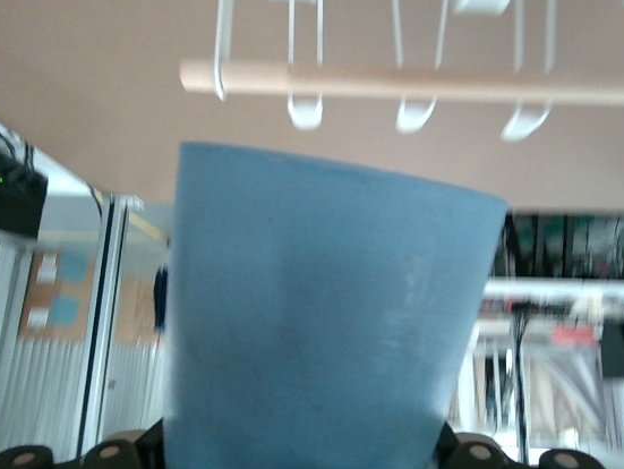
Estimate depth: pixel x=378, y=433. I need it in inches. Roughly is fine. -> 3 inches from the camera.
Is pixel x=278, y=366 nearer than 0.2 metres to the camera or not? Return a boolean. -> true
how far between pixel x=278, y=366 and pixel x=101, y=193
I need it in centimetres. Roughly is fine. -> roughly 89 centimetres
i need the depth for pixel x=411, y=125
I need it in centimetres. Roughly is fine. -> It's roughly 28 centimetres from the lens.
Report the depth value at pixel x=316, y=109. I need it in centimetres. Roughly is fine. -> That's 27 centimetres.
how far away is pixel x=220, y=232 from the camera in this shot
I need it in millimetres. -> About 80 millimetres from the camera.
